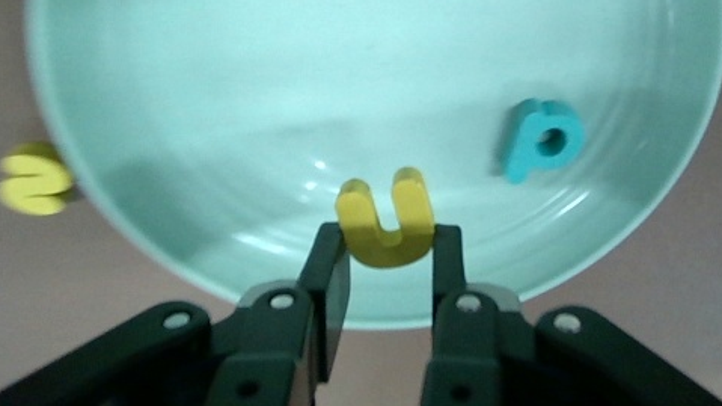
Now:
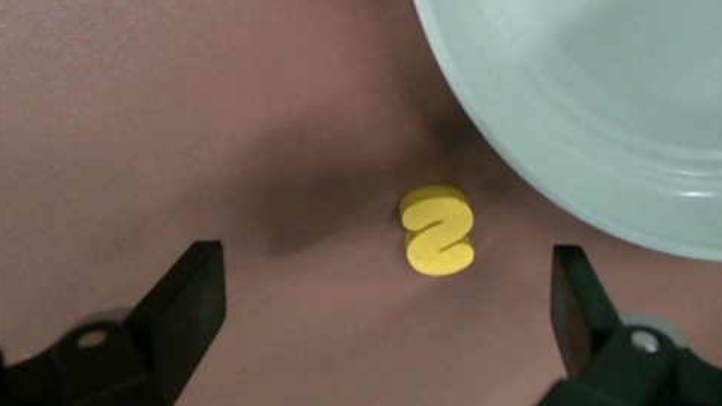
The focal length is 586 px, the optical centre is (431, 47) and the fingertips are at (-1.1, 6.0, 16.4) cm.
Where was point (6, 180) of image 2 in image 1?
out of view
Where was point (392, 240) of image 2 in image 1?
out of view
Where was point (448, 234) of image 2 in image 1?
[41, 187]
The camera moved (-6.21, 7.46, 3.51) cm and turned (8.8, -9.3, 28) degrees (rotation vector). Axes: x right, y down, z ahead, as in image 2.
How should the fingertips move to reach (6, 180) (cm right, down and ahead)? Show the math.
In image 1: out of view, so can't triangulate
Depth ≈ 15.5 cm
Right of the camera ≈ -11.4 cm
Down from the camera ≈ 3.6 cm
Offset = (right, down, depth) − fingertips = (-11.4, 3.6, 15.5) − (-1.1, 6.0, 16.4) = (-10.3, -2.4, -0.9) cm
Would closing now pinch that exact spot? no
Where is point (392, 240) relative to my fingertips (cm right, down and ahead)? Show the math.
In image 1: out of view, so can't triangulate
Depth ≈ 17.1 cm
Right of the camera = (x − centre x) × depth ÷ focal length = (392 − 431) × 17.1 ÷ 586 = -1.1 cm
Down from the camera = (y − centre y) × depth ÷ focal length = (240 − 47) × 17.1 ÷ 586 = 5.6 cm
Offset = (right, down, depth) − fingertips = (-1.1, 5.6, 17.1) − (-1.1, 6.0, 16.4) = (0.0, -0.4, 0.7) cm
Would closing now pinch that exact spot? maybe
